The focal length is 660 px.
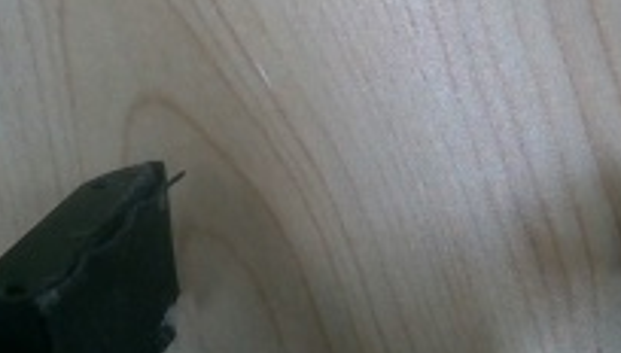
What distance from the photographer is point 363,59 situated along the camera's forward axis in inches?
4.20

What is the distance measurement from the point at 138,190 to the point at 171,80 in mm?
31

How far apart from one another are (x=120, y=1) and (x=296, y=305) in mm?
56

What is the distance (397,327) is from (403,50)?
4.5 centimetres

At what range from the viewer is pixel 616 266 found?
108 mm

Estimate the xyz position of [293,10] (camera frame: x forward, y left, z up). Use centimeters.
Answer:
(10.6, 0.2, 2.7)

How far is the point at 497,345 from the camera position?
0.356ft

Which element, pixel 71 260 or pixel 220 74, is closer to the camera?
pixel 71 260

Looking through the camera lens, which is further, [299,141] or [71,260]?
[299,141]

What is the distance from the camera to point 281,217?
0.354ft

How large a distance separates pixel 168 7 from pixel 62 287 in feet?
0.19

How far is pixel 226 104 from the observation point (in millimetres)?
107

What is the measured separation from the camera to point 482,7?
106 millimetres

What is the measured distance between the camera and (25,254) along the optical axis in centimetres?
6.8

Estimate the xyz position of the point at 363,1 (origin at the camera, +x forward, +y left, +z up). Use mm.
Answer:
(106, -9, 28)

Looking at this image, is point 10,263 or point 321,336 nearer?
point 10,263

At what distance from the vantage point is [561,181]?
107mm

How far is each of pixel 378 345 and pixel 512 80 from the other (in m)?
0.05

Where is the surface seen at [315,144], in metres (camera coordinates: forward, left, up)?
(0.107, -0.001, 0.005)

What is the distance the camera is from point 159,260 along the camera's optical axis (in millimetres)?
85

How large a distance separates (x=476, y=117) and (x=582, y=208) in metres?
0.02
